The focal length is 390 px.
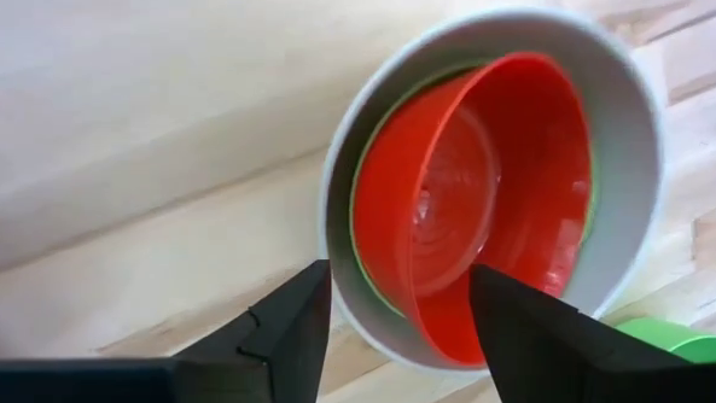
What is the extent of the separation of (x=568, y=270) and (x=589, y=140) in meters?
0.062

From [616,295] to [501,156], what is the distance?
87 mm

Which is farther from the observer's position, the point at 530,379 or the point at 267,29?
the point at 267,29

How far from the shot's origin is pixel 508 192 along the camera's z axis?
0.708 ft

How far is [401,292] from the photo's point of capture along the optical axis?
12.7cm

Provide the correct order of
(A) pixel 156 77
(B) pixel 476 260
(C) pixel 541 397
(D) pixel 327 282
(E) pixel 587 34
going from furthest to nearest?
(B) pixel 476 260 → (A) pixel 156 77 → (E) pixel 587 34 → (D) pixel 327 282 → (C) pixel 541 397

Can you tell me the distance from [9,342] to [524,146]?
0.270 m

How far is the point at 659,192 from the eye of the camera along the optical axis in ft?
0.538

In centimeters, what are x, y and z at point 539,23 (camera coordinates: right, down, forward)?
(6.5, -6.3, 13.8)

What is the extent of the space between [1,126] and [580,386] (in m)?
0.221

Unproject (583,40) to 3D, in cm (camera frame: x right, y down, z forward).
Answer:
(8.3, -5.9, 14.3)

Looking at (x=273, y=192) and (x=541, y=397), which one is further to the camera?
(x=273, y=192)

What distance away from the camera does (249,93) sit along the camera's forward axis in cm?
18.6

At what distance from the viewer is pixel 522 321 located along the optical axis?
2.96 inches

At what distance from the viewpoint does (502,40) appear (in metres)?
0.149

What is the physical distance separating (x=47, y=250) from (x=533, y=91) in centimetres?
23.1

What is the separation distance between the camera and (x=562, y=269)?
185 mm

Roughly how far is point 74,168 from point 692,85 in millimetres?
355

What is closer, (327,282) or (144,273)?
(327,282)

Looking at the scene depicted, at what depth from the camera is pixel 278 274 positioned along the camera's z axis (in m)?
0.211

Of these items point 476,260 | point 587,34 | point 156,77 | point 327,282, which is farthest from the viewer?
point 476,260

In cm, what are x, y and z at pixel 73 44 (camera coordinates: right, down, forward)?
(-11.9, -6.6, 16.5)

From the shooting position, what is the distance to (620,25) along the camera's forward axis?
224mm
